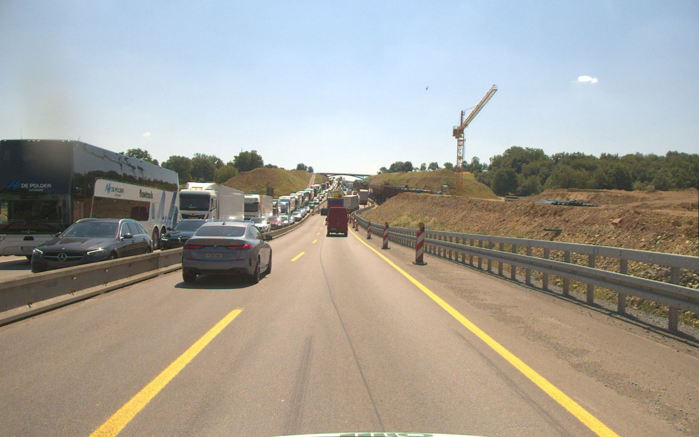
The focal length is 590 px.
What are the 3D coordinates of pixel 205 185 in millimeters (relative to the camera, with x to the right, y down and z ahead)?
(-11131, -2068, 43673)

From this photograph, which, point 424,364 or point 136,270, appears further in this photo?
point 136,270

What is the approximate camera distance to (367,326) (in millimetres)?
8653

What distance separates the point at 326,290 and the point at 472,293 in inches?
127

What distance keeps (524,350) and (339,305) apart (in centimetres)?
425

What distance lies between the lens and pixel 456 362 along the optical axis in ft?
21.3

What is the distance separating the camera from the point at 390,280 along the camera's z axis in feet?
51.8

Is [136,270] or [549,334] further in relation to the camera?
[136,270]

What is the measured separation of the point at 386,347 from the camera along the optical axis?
7.17m

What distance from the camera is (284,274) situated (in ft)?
55.8

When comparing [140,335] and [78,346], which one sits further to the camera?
[140,335]

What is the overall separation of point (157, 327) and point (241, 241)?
4761 mm

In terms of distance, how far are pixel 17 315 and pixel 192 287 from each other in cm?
503

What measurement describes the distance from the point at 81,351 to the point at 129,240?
9.57m

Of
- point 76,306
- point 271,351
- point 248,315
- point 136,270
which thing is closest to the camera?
point 271,351

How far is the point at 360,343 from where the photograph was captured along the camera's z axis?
7432mm

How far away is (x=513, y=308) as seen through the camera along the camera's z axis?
35.7ft

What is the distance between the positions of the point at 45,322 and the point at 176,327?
2.06 meters

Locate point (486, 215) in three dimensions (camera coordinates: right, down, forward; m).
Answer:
(11.36, 0.02, 50.74)

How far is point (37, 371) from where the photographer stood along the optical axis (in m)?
5.86

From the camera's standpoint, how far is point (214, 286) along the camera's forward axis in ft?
44.8

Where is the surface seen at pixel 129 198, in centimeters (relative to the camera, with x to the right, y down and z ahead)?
(-932, -64, 2432)

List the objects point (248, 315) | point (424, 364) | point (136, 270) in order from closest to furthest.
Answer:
1. point (424, 364)
2. point (248, 315)
3. point (136, 270)
